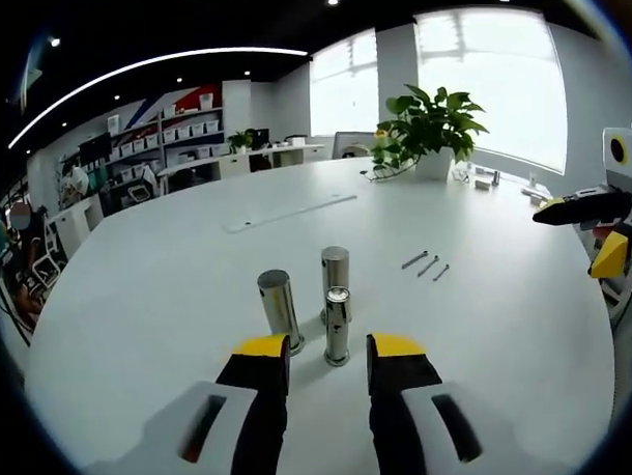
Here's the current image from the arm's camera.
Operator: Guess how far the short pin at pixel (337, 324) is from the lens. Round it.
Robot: 12 centimeters
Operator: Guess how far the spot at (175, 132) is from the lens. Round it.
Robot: 369 centimeters
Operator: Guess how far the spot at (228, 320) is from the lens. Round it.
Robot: 18 centimeters
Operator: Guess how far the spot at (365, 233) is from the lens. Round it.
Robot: 32 centimeters
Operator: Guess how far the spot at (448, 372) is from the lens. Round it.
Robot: 11 centimeters
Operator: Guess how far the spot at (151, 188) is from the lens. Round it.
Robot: 300 centimeters
